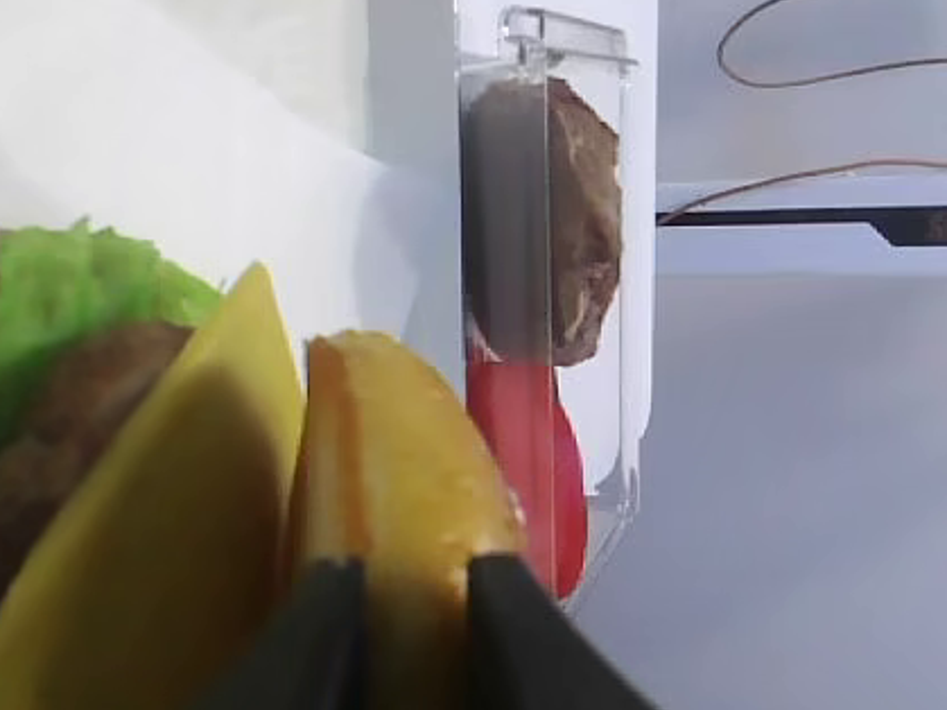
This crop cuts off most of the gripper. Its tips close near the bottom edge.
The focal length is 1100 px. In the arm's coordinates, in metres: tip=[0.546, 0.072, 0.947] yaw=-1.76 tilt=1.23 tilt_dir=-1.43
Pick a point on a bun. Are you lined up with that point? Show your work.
Bun: at (401, 464)
Spot straight below the gripper: (116, 648)
Offset right in the picture: about 0.006 m
Offset up in the picture: about 0.023 m
Picture right, in the arm's axes = (cos(yaw), sin(yaw)) = (cos(-1.76), sin(-1.76)) = (-0.188, -0.982)
Picture up, in the arm's axes = (-sin(yaw), cos(yaw)) = (0.982, -0.188)
Move = offset right * picture right + offset up * picture up = 0.006 * (-0.188, -0.982) + 0.023 * (0.982, -0.188) = (0.021, -0.010) m
New position = tip + move = (0.546, 0.072) + (0.021, -0.010) = (0.567, 0.062) m
Distance to move = sqrt(0.021^2 + (-0.010)^2) = 0.023 m
Lined up (within 0.02 m)? 0.023 >= 0.02, so no
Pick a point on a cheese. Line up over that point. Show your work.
Cheese: at (138, 589)
Spot straight below the gripper: (116, 648)
Offset right in the picture: about 0.004 m
Offset up in the picture: about 0.008 m
Picture right, in the arm's axes = (cos(yaw), sin(yaw)) = (cos(-1.76), sin(-1.76)) = (-0.188, -0.982)
Picture up, in the arm's axes = (-sin(yaw), cos(yaw)) = (0.982, -0.188)
Move = offset right * picture right + offset up * picture up = 0.004 * (-0.188, -0.982) + 0.008 * (0.982, -0.188) = (0.007, -0.005) m
New position = tip + move = (0.546, 0.072) + (0.007, -0.005) = (0.553, 0.067) m
Distance to move = sqrt(0.007^2 + (-0.005)^2) = 0.009 m
Lined up before the move (within 0.02 m)? 0.009 < 0.02, so yes
